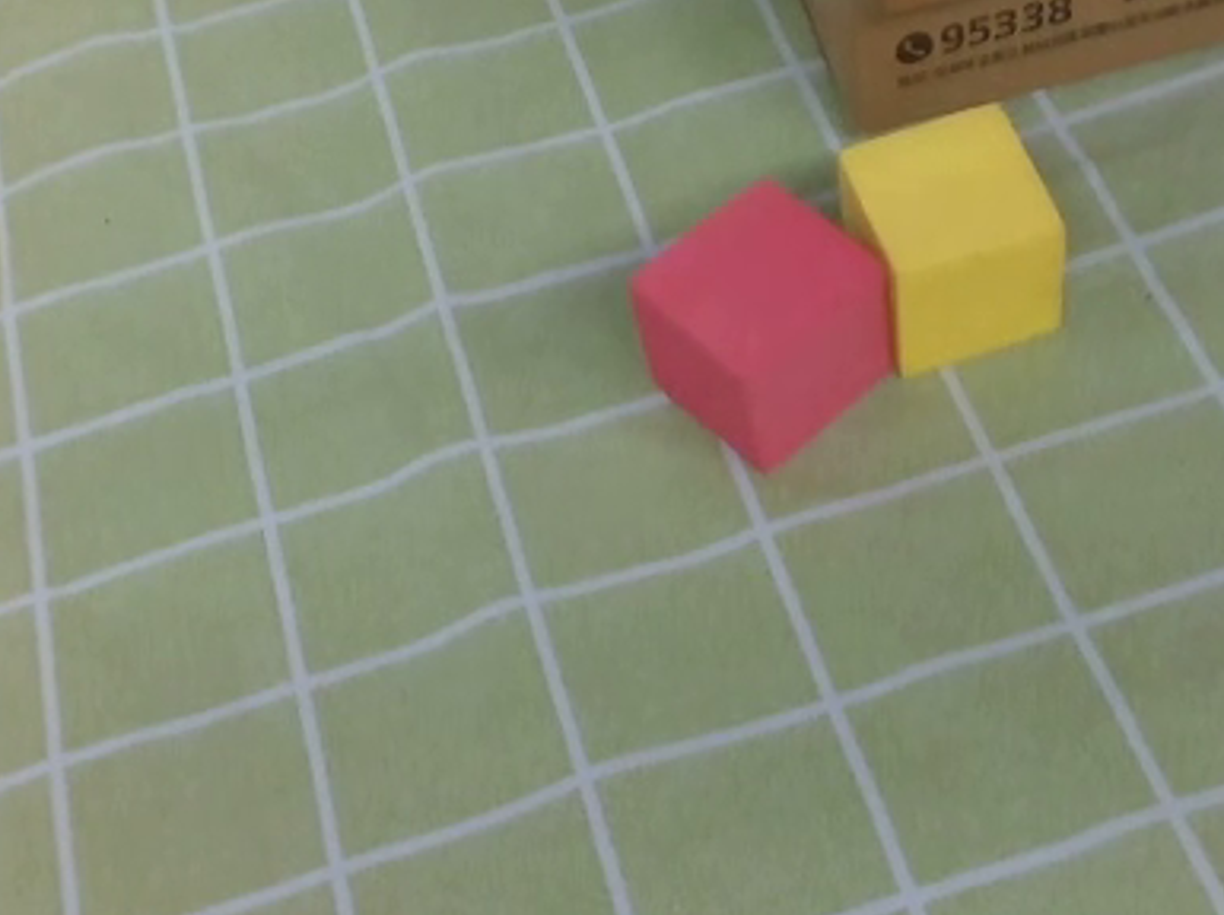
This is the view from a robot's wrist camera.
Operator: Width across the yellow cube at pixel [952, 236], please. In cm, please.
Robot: 3.8 centimetres
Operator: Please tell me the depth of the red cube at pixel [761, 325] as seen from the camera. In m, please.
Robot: 0.389 metres
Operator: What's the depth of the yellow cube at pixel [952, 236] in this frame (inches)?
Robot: 15.6 inches
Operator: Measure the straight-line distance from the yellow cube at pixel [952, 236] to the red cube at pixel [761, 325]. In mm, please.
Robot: 45 millimetres
